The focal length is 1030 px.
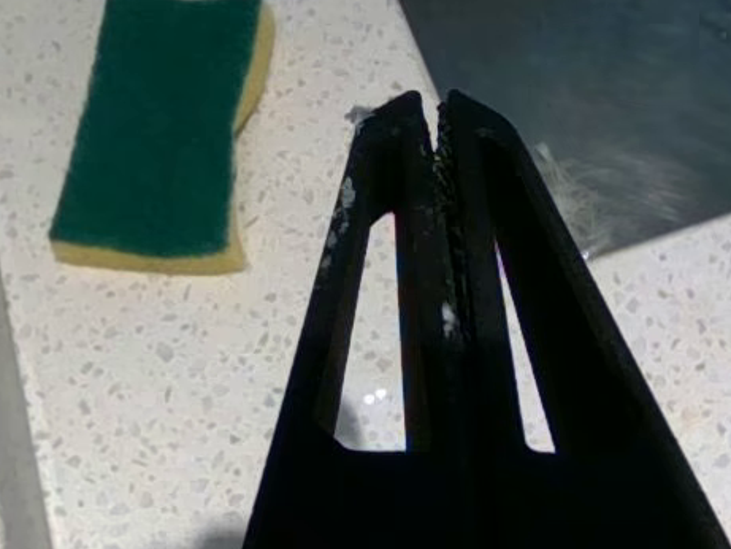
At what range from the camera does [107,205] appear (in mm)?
349

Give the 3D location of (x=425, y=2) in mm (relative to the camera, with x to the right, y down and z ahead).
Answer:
(36, -169, 626)

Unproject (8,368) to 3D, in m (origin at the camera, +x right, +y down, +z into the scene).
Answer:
(-0.109, 0.028, 0.314)

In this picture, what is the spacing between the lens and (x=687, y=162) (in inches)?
22.95

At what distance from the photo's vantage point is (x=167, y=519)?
0.305 m

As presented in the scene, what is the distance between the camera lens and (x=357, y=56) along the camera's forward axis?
1.243 feet

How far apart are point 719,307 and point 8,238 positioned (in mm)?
234

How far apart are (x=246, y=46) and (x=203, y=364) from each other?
0.125 metres

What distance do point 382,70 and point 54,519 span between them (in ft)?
0.623

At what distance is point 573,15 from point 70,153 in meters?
0.368

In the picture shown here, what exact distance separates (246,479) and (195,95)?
141mm

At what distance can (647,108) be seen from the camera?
1.959ft

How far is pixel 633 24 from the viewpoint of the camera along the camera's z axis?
61.8cm

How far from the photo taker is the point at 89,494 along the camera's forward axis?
0.309m

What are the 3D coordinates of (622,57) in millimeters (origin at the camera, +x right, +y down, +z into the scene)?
(154, -131, 610)

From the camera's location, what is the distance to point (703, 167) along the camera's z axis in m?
0.582

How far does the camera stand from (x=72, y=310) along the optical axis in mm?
333
